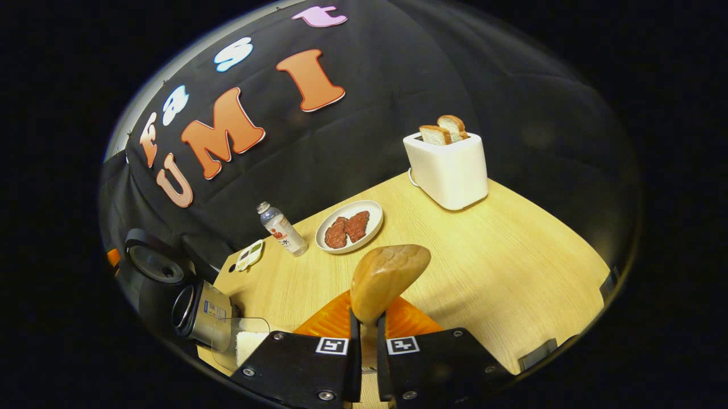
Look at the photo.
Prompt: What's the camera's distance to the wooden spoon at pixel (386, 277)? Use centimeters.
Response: Estimated at 8.2 centimeters.

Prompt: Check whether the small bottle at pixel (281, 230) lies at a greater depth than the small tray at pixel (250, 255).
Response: No.

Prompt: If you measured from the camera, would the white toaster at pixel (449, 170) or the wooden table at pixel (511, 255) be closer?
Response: Looks like the wooden table.

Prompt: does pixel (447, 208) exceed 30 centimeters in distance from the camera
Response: Yes.

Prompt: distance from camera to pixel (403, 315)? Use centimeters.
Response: Somewhere near 9.6 centimeters.

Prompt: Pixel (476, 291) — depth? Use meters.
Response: 0.200 meters from the camera.

